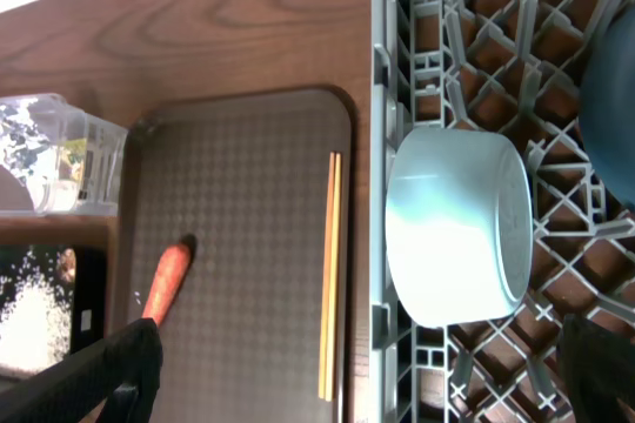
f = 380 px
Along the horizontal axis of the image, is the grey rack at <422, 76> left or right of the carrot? right
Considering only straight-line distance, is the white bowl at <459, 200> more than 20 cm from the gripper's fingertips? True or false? false
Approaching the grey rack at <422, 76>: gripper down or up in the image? up
